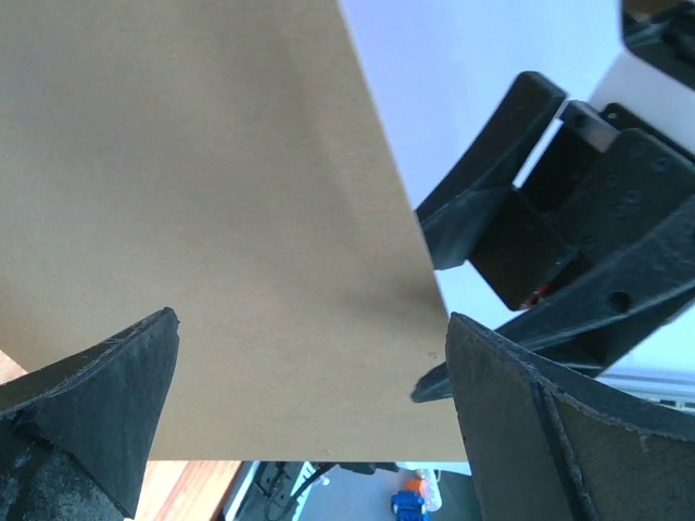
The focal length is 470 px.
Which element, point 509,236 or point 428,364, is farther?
point 509,236

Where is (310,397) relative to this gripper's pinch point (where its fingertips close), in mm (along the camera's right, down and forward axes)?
(-7, 52, 93)

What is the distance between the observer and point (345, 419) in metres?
0.25

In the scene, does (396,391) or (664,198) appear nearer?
(664,198)

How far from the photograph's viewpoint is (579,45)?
493 mm

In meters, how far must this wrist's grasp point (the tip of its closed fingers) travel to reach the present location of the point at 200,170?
0.07

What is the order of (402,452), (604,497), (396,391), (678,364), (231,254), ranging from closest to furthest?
(604,497) < (231,254) < (396,391) < (402,452) < (678,364)

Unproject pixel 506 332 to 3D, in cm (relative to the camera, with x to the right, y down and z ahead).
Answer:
(5.8, 2.6, 17.6)

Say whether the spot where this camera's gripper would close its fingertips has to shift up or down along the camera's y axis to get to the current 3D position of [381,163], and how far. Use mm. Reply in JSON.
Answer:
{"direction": "up", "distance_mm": 49}

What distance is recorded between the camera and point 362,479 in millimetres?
763

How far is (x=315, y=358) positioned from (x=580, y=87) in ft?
1.50

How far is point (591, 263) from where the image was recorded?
0.20 m

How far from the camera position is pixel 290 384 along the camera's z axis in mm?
237

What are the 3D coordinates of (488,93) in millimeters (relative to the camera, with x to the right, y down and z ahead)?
(159, -190, 549)

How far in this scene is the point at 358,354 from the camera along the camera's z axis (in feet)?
0.69

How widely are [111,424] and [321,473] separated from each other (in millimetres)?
590

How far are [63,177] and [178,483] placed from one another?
363 mm

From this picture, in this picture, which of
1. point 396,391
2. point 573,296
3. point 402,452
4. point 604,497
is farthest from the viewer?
point 402,452

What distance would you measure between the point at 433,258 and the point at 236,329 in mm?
101

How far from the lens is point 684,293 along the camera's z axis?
164 millimetres

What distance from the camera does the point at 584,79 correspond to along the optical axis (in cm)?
51.1

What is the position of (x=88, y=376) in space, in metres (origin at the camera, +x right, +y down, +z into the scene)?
(-0.050, 0.022, 0.087)

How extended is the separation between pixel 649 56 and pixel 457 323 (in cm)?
12.9

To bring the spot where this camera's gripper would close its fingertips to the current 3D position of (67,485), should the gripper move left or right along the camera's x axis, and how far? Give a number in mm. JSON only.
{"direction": "left", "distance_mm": 37}

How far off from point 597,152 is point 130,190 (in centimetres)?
19.0

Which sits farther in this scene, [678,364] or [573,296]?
[678,364]

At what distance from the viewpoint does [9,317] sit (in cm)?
26.5
